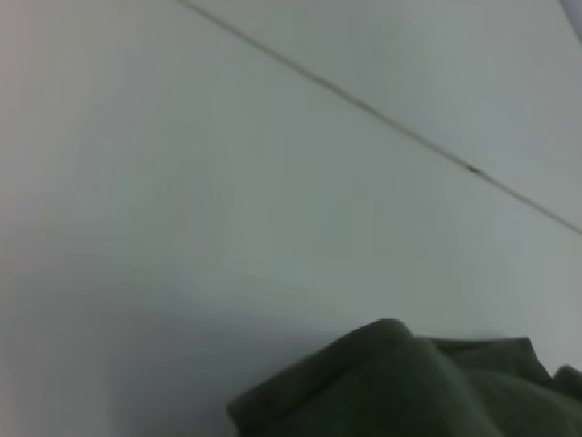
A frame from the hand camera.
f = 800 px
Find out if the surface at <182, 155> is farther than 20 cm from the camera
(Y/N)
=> Y
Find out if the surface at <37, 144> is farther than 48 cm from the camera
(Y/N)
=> N
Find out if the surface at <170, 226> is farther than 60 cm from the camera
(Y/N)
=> N
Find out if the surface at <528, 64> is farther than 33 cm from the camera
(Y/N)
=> Y
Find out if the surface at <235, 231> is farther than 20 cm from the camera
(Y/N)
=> Y
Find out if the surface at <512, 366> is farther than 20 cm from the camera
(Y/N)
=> Y
